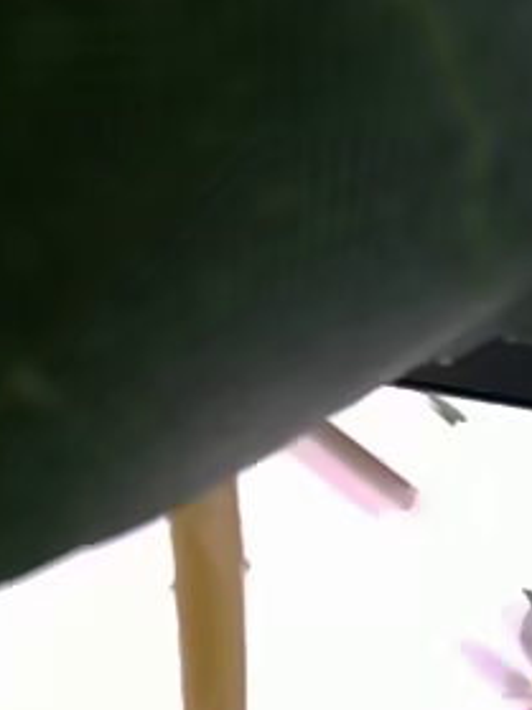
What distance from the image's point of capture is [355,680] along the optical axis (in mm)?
454

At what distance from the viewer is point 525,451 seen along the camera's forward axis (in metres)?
0.76

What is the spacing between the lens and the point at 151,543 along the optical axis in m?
0.45

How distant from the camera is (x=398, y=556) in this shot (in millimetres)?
553

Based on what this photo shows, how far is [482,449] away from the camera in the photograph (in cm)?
71.8

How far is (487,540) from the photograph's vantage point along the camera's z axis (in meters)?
0.62

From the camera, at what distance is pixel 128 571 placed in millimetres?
426

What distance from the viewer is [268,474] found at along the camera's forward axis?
1.782ft
